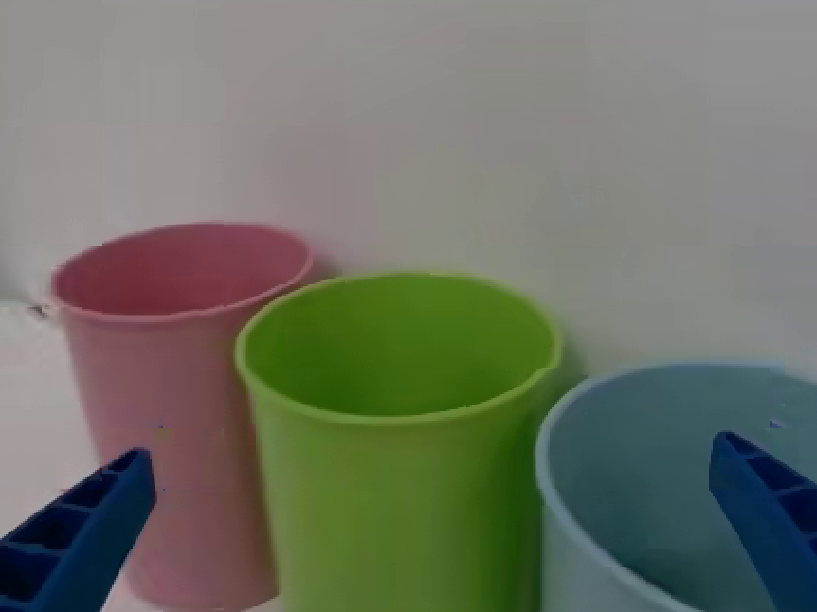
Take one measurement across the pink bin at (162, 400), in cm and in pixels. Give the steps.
Actual span ≈ 26.4 cm
Edge pixels: (139, 597), (196, 225)
Apparent span = √((196 − 139)² + (597 − 225)²) = 376 px
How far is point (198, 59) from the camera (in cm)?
56.1
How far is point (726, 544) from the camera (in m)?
0.365
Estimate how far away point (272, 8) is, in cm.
49.4
